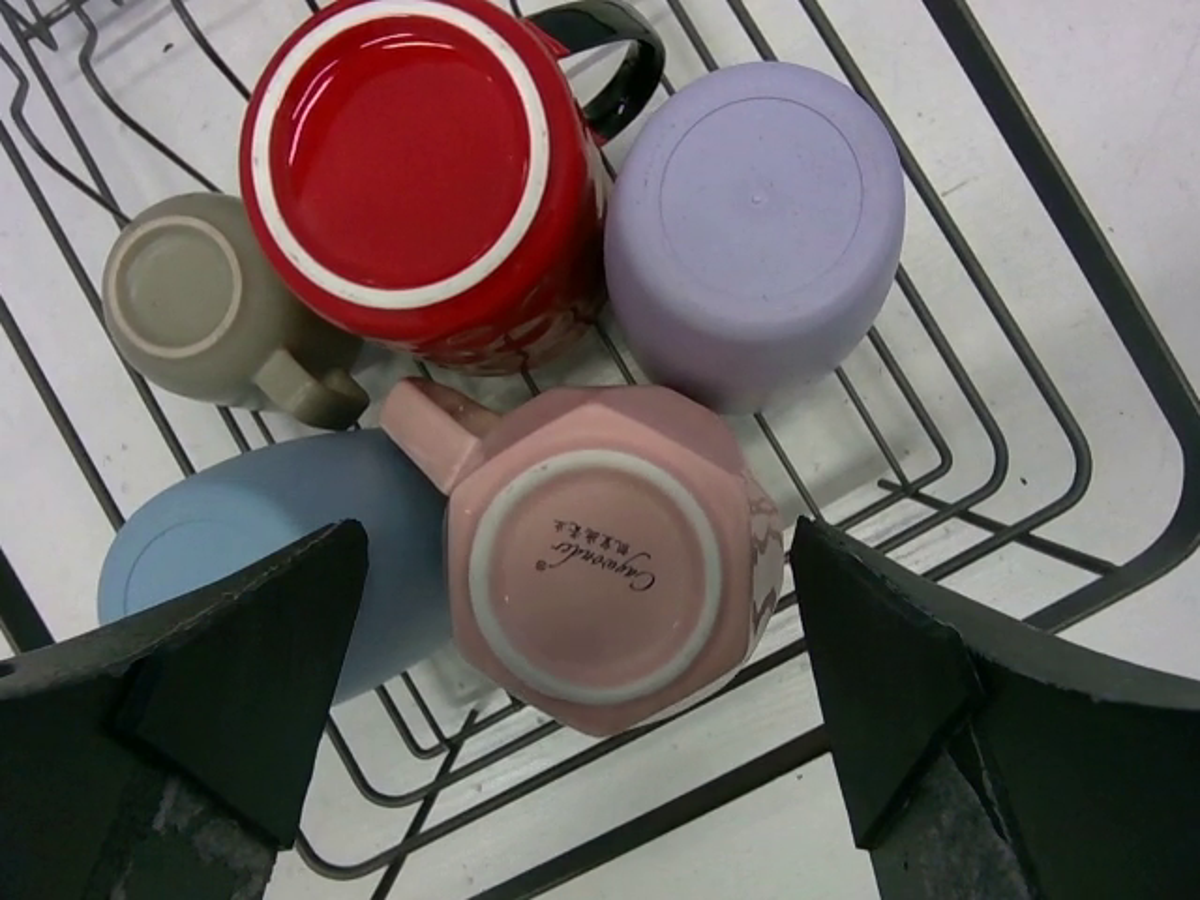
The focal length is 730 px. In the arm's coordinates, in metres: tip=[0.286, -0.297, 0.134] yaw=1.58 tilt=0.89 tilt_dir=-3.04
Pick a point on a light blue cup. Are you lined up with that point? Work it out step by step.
Light blue cup: at (229, 514)
Going straight down, the gripper lands at: (571, 576)
Error right in the image ≈ -0.069 m
Error up in the image ≈ 0.013 m
Image right, in the arm's axes = (cos(yaw), sin(yaw)) = (cos(1.58), sin(1.58)) = (-0.009, 1.000)
Image up, in the arm's axes = (-sin(yaw), cos(yaw)) = (-1.000, -0.009)
Move = error right × image right + error up × image up = -0.069 × (-0.009, 1.000) + 0.013 × (-1.000, -0.009) = (-0.012, -0.069) m
Target = tip + move = (0.286, -0.297) + (-0.012, -0.069) = (0.274, -0.366) m
Length of the move = √((-0.012)² + (-0.069)²) = 0.070 m
Lined up (within 0.02 m)? 0.070 ≥ 0.02, so no
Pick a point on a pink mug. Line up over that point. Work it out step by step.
Pink mug: at (600, 563)
Going straight down, the gripper lands at: (571, 576)
Error right in the image ≈ 0.007 m
Error up in the image ≈ 0.004 m
Image right, in the arm's axes = (cos(yaw), sin(yaw)) = (cos(1.58), sin(1.58)) = (-0.009, 1.000)
Image up, in the arm's axes = (-sin(yaw), cos(yaw)) = (-1.000, -0.009)
Move = error right × image right + error up × image up = 0.007 × (-0.009, 1.000) + 0.004 × (-1.000, -0.009) = (-0.004, 0.007) m
Target = tip + move = (0.286, -0.297) + (-0.004, 0.007) = (0.282, -0.290) m
Length of the move = √((-0.004)² + 0.007²) = 0.008 m
Lined up before moving (within 0.02 m)? 0.008 < 0.02, so yes
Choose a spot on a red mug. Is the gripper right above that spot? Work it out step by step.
Red mug: at (404, 160)
Going straight down, the gripper lands at: (571, 576)
Error right in the image ≈ -0.040 m
Error up in the image ≈ 0.091 m
Image right, in the arm's axes = (cos(yaw), sin(yaw)) = (cos(1.58), sin(1.58)) = (-0.009, 1.000)
Image up, in the arm's axes = (-sin(yaw), cos(yaw)) = (-1.000, -0.009)
Move = error right × image right + error up × image up = -0.040 × (-0.009, 1.000) + 0.091 × (-1.000, -0.009) = (-0.091, -0.041) m
Target = tip + move = (0.286, -0.297) + (-0.091, -0.041) = (0.195, -0.338) m
Length of the move = √((-0.091)² + (-0.041)²) = 0.100 m
Lined up (within 0.02 m)? 0.100 ≥ 0.02, so no
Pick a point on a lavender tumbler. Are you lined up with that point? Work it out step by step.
Lavender tumbler: at (760, 216)
Going straight down, the gripper lands at: (571, 576)
Error right in the image ≈ 0.037 m
Error up in the image ≈ 0.068 m
Image right, in the arm's axes = (cos(yaw), sin(yaw)) = (cos(1.58), sin(1.58)) = (-0.009, 1.000)
Image up, in the arm's axes = (-sin(yaw), cos(yaw)) = (-1.000, -0.009)
Move = error right × image right + error up × image up = 0.037 × (-0.009, 1.000) + 0.068 × (-1.000, -0.009) = (-0.068, 0.036) m
Target = tip + move = (0.286, -0.297) + (-0.068, 0.036) = (0.218, -0.261) m
Length of the move = √((-0.068)² + 0.036²) = 0.077 m
Lined up (within 0.02 m)? 0.077 ≥ 0.02, so no
